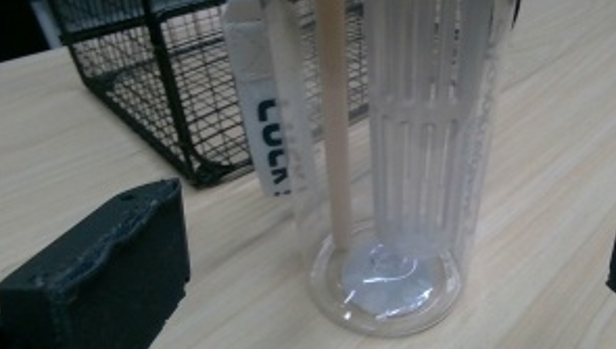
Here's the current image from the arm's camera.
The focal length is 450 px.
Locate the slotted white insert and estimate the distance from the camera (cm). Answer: <429, 92>, 12 centimetres
